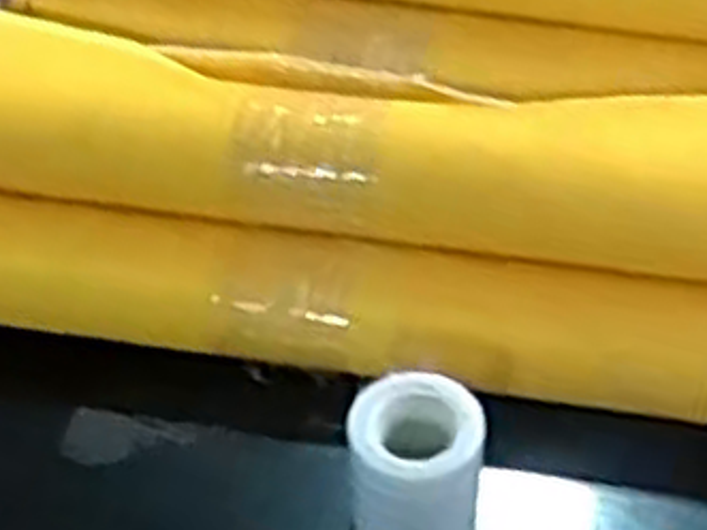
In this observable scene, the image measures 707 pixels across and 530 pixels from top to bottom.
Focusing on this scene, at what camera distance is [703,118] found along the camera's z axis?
614 mm

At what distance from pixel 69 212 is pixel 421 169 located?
0.158 meters

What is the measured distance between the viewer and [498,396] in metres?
0.635

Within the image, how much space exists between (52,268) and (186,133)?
0.085 meters

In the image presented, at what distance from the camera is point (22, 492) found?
24.48 inches

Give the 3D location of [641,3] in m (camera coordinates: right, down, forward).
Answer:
(0.130, -0.118, 0.652)

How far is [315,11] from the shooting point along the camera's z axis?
68.2 centimetres

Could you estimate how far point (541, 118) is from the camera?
0.625 metres

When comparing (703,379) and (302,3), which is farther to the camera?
(302,3)

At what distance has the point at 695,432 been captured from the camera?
619 mm

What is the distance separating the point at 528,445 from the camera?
615 millimetres

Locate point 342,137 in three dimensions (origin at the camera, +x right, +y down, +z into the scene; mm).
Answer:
(-4, -55, 627)

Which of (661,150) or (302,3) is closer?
(661,150)

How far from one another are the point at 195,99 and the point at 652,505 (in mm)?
267

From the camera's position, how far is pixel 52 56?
65.6 cm

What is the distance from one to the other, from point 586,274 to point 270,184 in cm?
14.2

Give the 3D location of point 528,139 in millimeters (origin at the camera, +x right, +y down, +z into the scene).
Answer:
(75, -53, 618)

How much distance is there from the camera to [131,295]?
64.8 centimetres

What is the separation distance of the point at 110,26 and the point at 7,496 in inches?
9.05

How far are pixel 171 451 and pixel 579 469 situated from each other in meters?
0.177
